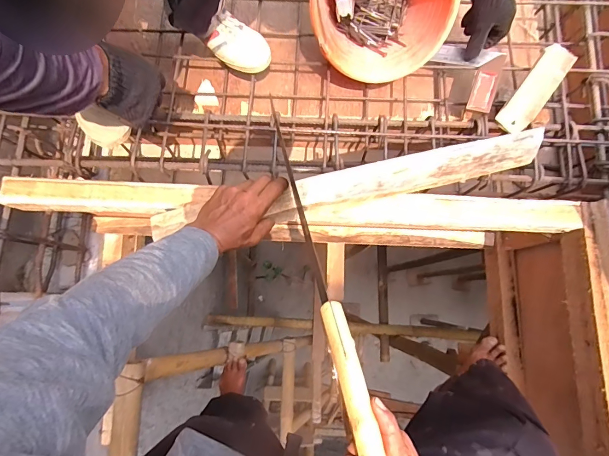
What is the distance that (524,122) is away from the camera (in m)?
0.667

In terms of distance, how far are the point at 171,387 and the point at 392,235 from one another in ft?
3.711

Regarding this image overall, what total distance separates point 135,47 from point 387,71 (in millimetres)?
548

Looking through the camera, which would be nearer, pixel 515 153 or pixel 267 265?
pixel 515 153

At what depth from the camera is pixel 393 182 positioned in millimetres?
564

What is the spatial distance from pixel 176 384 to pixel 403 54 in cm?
146.4

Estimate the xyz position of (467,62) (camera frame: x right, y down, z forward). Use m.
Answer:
(0.322, -0.328, 0.712)

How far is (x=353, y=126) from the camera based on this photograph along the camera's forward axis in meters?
0.705

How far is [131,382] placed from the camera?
727 millimetres

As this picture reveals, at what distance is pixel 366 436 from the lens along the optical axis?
0.935 ft

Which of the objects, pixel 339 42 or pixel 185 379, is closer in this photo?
pixel 339 42

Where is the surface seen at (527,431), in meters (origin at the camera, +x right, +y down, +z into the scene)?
(0.276, 0.253, 0.450)

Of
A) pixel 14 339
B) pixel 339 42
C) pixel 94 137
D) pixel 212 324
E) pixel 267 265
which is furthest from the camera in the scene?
pixel 267 265

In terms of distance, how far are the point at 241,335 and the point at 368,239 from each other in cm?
186.0

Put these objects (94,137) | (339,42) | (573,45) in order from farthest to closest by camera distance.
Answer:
(573,45), (339,42), (94,137)

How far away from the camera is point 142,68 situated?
1.535ft

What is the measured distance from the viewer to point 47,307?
24.7cm

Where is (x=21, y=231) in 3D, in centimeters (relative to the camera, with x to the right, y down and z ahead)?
(-62.6, 0.8, 76.2)

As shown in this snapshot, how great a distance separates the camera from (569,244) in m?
0.640

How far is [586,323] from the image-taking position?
60.1cm

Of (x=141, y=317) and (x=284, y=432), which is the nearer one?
(x=141, y=317)

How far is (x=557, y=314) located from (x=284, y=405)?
1.336 meters

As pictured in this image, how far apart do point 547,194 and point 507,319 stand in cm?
29.7
